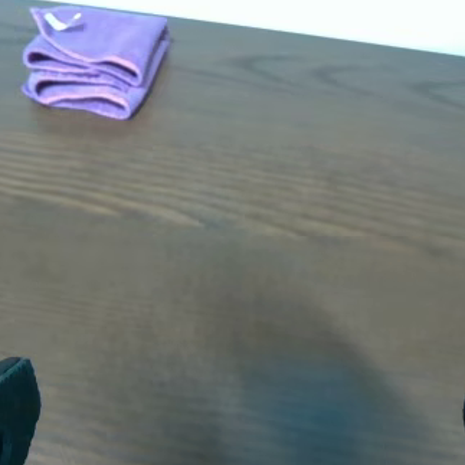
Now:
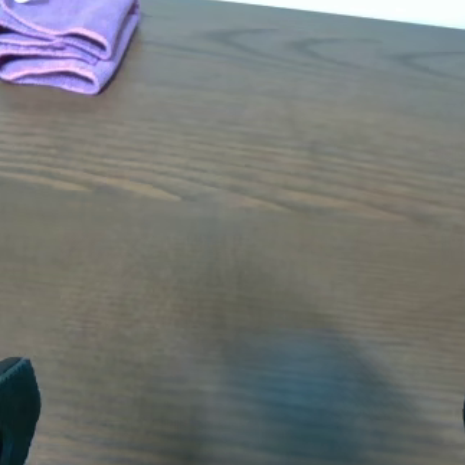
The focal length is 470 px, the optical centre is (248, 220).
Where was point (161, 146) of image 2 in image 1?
[187, 172]
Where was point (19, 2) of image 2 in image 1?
[57, 29]
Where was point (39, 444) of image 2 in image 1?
[69, 456]
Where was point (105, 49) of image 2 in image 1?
[137, 76]
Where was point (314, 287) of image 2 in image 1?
[329, 315]
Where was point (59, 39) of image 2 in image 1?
[94, 66]
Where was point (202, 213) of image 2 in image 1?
[224, 240]
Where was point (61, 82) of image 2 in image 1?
[94, 107]
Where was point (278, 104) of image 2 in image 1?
[299, 132]
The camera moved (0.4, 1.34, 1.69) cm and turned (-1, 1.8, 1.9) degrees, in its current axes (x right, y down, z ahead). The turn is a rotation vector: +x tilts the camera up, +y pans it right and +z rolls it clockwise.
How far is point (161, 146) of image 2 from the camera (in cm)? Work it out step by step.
In image 1: (187, 172)
Lens distortion: small
Without the rotation = (187, 172) rotated by (1, -1.8, -1.9) degrees = (170, 166)
Parallax in y = 166 − 146 = 20 px
Pixels from centre = 166 − 220 = -54 px
Depth = (focal length × move down − pixels from centre × move ahead) / parallax = (470 × 1.34 − (-54) × 1.69) / 20 = (629.8 − (-91.26)) / 20 = 721.06 / 20 = 36.1 cm
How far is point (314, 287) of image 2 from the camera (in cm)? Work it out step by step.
In image 1: (329, 315)
Lens distortion: small
Without the rotation = (329, 315) rotated by (1, -1.8, -1.9) degrees = (317, 304)
Parallax in y = 304 − 287 = 17 px
Pixels from centre = 304 − 220 = 84 px
Depth = (focal length × move down − pixels from centre × move ahead) / parallax = (470 × 1.34 − 84 × 1.69) / 17 = (629.8 − 141.96) / 17 = 487.84 / 17 = 28.7 cm
